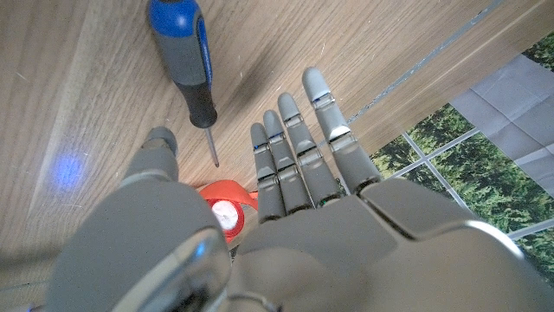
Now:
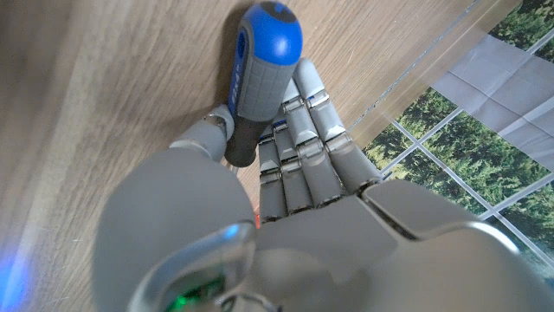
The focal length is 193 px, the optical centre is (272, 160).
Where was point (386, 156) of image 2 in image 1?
[390, 167]
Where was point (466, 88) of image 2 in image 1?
[487, 109]
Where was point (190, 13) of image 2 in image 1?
out of view
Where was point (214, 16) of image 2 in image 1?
out of view
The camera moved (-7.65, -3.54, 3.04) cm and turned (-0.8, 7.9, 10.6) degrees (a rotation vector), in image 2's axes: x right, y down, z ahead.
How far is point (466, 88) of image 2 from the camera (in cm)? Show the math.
Match in image 1: (487, 109)
Lens distortion: small, but non-square pixels can throw off triangulation
Depth by eye ≈ 48.4 cm
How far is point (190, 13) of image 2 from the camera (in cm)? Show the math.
Match in image 1: out of view, so can't triangulate
Depth by eye ≈ 7.1 cm
